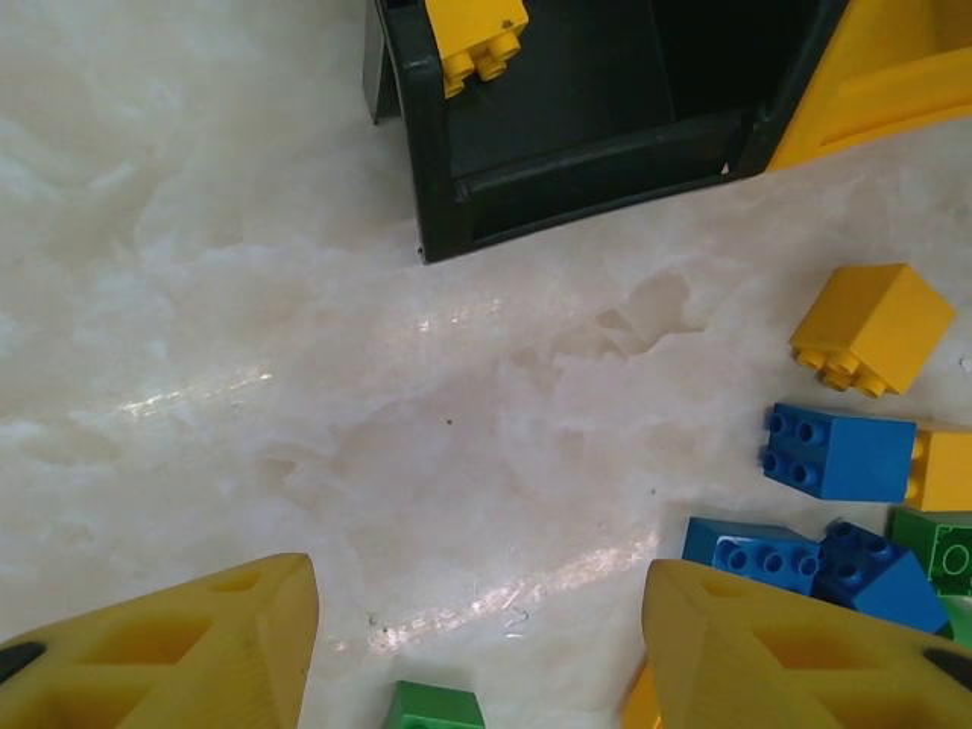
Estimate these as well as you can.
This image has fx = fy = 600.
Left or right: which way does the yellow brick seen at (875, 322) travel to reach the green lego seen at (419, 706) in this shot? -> left
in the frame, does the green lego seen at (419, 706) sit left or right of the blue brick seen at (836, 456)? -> left
